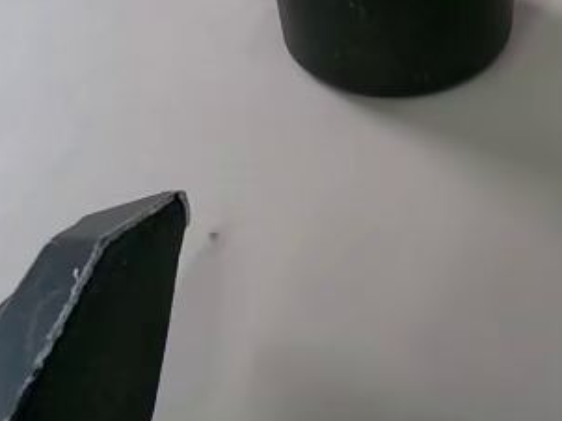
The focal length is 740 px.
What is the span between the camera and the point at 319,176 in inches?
5.18

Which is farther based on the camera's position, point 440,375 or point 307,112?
point 307,112

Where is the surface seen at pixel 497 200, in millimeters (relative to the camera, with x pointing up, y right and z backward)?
(2, 36, -120)

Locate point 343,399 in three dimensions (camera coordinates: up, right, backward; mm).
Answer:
(-26, 9, -102)

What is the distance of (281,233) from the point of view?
0.125 metres

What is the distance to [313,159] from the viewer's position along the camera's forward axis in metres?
0.135

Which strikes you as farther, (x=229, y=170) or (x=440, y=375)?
(x=229, y=170)

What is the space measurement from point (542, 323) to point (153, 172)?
76 millimetres

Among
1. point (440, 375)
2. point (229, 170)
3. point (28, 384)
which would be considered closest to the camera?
point (28, 384)

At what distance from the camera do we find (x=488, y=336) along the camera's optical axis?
104mm

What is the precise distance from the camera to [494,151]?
127 mm

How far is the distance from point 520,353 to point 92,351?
0.059 metres

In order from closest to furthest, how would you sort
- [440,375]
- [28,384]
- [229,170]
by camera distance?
[28,384]
[440,375]
[229,170]

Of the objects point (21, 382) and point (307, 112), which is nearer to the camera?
point (21, 382)

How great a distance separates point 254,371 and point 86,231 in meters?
0.037

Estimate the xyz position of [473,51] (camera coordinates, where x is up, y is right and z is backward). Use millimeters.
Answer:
(32, 38, -142)

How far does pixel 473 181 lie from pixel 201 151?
0.051 m

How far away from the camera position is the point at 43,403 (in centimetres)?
6.6

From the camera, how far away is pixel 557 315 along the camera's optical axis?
4.08 inches

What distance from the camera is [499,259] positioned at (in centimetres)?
11.2

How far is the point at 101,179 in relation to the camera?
142 millimetres

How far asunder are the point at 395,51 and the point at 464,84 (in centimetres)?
1.6

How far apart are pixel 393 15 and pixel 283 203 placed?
0.132ft
